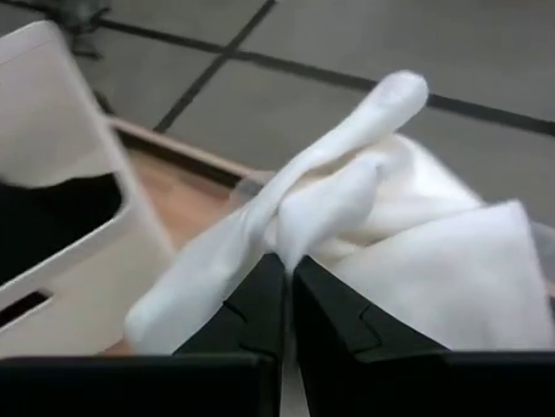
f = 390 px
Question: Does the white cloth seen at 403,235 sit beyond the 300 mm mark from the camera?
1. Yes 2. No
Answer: 2

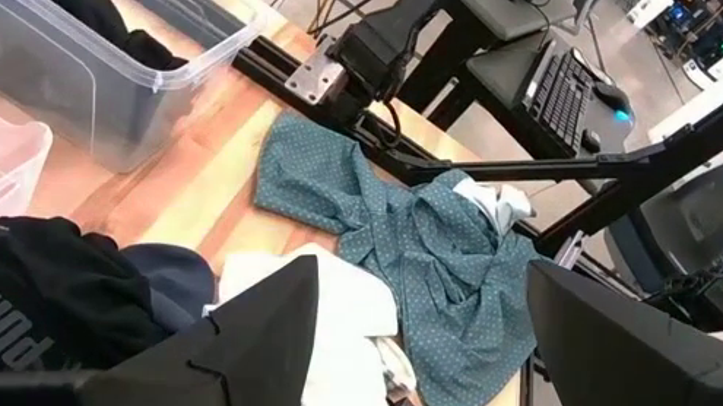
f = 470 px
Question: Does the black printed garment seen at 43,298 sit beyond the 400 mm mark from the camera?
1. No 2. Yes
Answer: 1

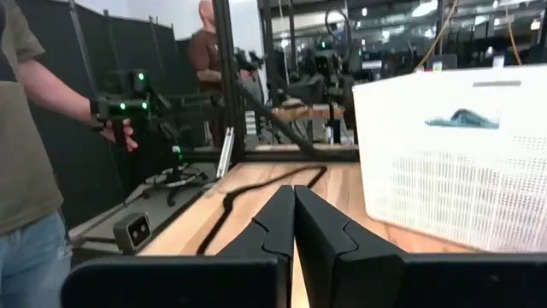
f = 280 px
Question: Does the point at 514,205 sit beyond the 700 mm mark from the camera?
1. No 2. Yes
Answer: 1

